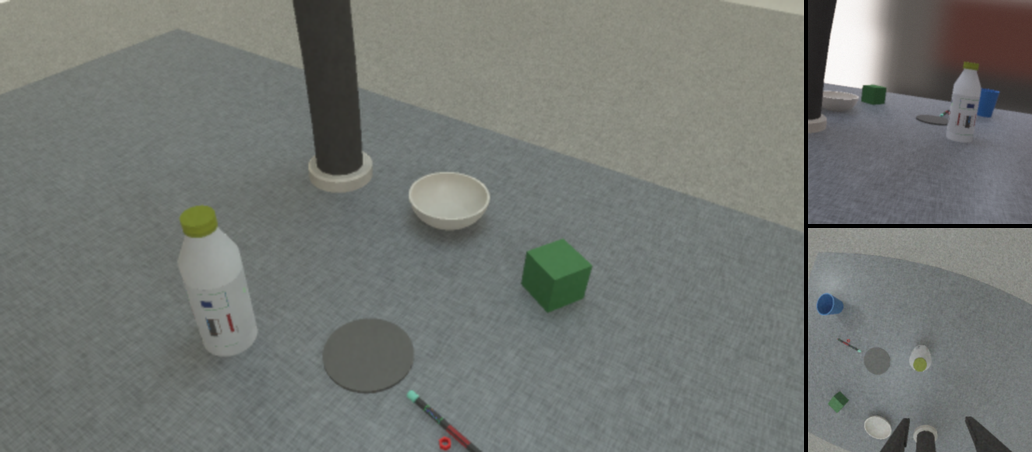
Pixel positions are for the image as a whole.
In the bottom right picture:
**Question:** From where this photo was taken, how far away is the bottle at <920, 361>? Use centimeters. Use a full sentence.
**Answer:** The distance from the camera to the bottle at <920, 361> is 33.1 cm.

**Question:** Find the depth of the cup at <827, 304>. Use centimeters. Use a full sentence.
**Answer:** The scene depth at the cup at <827, 304> is 45.3 cm.

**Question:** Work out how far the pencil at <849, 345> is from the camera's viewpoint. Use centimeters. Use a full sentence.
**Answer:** The z-distance from the camera to the pencil at <849, 345> is 48.4 cm.

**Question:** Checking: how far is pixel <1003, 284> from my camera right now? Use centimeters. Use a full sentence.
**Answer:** The distance from the camera to pixel <1003, 284> is 135.1 cm.

